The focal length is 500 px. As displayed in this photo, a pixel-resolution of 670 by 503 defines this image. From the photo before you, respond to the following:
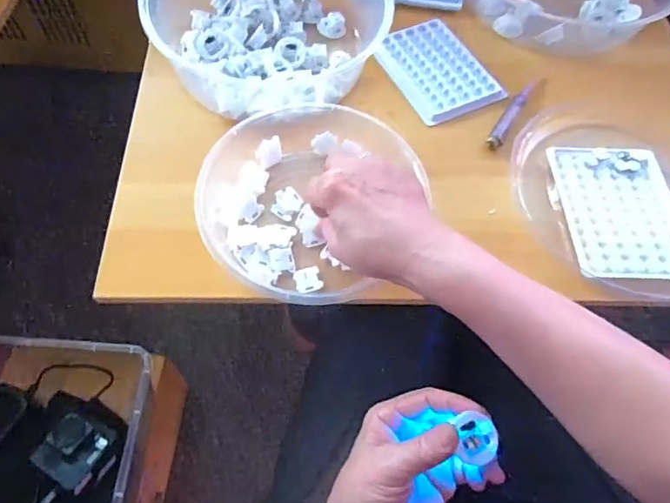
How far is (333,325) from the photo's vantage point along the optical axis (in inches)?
37.51

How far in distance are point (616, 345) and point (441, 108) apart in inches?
11.00

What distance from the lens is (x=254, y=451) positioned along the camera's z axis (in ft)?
2.93

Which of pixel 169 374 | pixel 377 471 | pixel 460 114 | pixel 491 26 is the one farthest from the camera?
pixel 169 374

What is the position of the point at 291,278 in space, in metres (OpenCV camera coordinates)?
(-0.038, 0.020, 0.413)

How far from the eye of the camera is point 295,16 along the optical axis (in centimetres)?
53.9

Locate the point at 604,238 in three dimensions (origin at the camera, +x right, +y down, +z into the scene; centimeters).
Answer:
(22.6, -1.3, 44.6)

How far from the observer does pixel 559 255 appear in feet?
1.43

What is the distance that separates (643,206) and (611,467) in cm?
24.5

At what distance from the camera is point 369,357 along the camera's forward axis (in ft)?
3.09

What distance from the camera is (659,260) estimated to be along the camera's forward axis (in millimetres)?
441

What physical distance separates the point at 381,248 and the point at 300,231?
0.382 feet

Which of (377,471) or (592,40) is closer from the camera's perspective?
(377,471)

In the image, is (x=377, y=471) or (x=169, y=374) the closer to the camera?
(x=377, y=471)

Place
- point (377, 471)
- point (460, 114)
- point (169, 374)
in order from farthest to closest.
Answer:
point (169, 374) → point (460, 114) → point (377, 471)

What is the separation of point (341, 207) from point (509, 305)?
0.12 metres

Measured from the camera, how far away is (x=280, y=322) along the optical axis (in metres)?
0.94

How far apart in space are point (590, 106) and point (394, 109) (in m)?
0.20

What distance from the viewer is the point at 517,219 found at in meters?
0.45

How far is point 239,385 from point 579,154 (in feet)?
2.21

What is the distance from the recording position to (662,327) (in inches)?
38.56

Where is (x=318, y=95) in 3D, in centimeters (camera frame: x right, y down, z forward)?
(-1.7, -15.6, 48.3)
